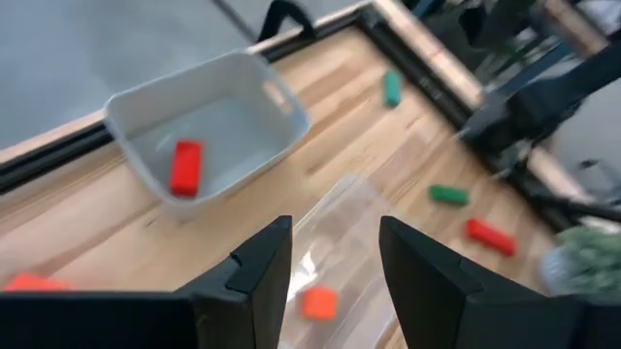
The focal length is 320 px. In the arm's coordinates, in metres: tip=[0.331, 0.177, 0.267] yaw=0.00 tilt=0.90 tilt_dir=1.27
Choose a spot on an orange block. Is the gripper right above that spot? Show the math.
Orange block: pixel (320, 301)
Where the gripper would land: (232, 308)
Error right in the picture ≈ 0.093 m
Error up in the picture ≈ 0.009 m
Picture right, in the arm's axes = (cos(yaw), sin(yaw)) = (cos(0.00), sin(0.00)) = (1.000, 0.000)
Picture up, in the arm's axes = (-sin(yaw), cos(yaw)) = (0.000, 1.000)
Move = error right × picture right + error up × picture up = 0.093 × (1.000, 0.000) + 0.009 × (0.000, 1.000) = (0.093, 0.009) m
Goal = tip + move = (0.331, 0.177) + (0.093, 0.009) = (0.424, 0.186) m
Length of the move = √(0.093² + 0.009²) = 0.093 m
Lined up (within 0.02 m)? 0.093 ≥ 0.02, so no
